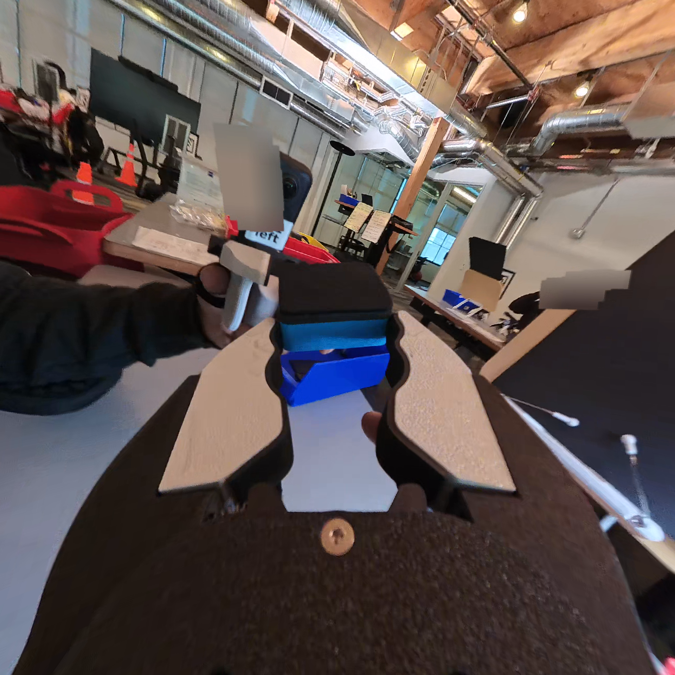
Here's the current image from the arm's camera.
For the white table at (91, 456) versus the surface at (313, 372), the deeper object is the surface at (313, 372).
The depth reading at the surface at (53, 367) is 11.6in.
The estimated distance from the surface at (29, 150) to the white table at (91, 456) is 173.1in.
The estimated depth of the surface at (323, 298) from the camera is 4.9in.
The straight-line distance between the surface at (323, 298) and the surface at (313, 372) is 13.1in.
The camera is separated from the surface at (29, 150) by 114.2in.
